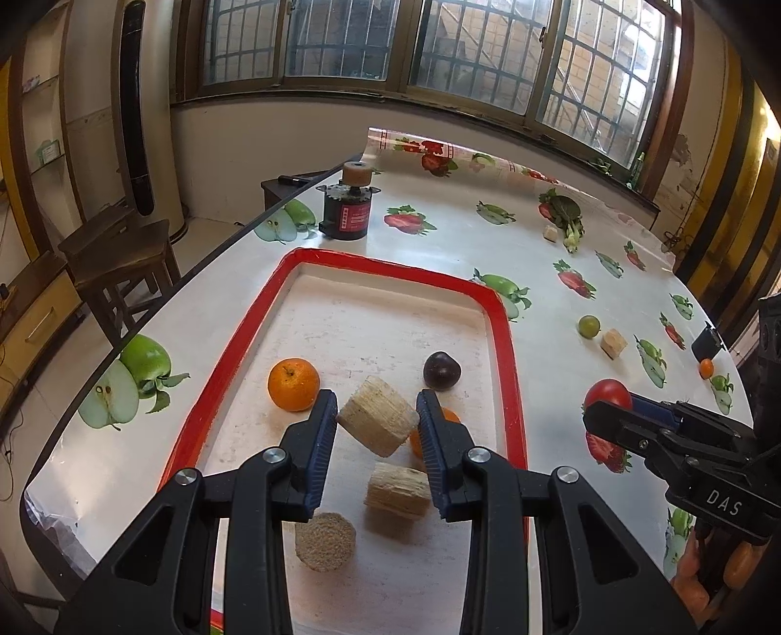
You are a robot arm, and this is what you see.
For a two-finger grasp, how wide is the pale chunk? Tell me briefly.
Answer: 26 millimeters or so.
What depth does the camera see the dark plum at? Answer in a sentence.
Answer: It's 209 millimeters away.
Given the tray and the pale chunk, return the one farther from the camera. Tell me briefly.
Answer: Farther: the tray
